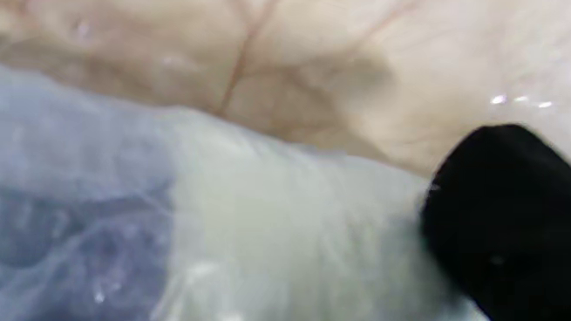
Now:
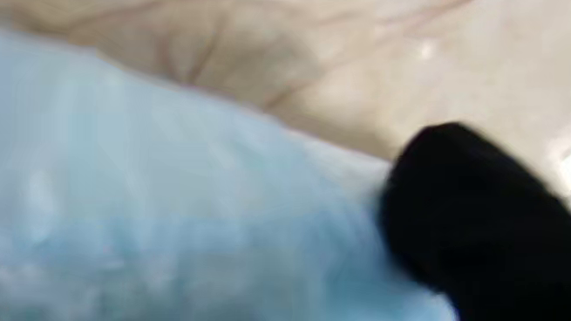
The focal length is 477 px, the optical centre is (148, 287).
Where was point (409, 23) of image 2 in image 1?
out of view
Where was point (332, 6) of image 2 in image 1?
out of view
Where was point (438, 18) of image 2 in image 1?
out of view
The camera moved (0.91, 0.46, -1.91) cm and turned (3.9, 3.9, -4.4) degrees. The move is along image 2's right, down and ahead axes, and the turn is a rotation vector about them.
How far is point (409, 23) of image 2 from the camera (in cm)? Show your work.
Same point in image 1: out of view, so can't triangulate
Estimated depth ~ 10.2 cm
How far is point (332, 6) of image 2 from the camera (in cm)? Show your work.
Same point in image 1: out of view, so can't triangulate
Estimated depth ~ 9.8 cm
